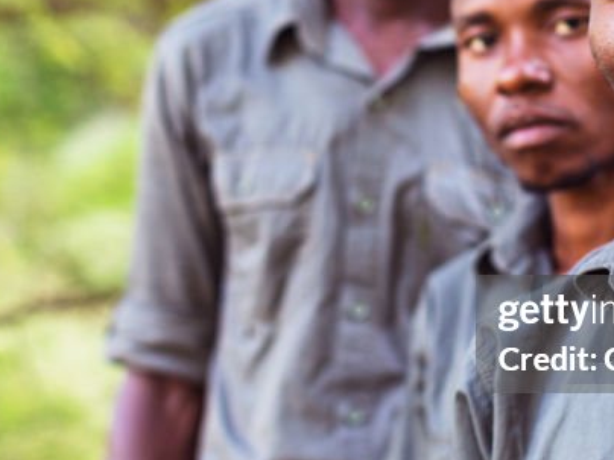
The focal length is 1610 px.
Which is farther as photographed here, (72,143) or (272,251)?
(72,143)

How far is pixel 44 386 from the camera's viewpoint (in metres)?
6.21

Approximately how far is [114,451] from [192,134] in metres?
0.68

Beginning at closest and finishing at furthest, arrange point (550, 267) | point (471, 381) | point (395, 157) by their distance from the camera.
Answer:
1. point (471, 381)
2. point (550, 267)
3. point (395, 157)

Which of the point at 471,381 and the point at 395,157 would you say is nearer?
the point at 471,381

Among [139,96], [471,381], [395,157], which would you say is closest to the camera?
[471,381]

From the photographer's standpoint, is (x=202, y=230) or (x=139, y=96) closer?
(x=202, y=230)

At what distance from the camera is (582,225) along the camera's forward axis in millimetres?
2539

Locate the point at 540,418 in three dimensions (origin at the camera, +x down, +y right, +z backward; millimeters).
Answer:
(234, 291, -2019)

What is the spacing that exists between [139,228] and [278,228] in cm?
36

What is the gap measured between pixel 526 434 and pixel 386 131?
3.76 feet

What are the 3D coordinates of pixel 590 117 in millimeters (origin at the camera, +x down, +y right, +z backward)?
(-174, 437, -2481)

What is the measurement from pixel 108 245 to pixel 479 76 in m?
4.20

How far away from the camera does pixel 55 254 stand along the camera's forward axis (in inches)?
255

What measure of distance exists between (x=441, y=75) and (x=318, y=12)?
0.99ft

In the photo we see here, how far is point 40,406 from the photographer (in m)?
6.03

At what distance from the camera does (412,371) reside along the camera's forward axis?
2.71 metres

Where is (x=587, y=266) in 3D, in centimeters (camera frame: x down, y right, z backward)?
(5, 36, -207)

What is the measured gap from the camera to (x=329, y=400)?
3028 mm

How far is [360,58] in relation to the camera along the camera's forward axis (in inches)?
123

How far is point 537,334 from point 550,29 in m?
0.62

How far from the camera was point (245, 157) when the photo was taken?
123 inches

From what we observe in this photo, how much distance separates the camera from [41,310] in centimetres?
634
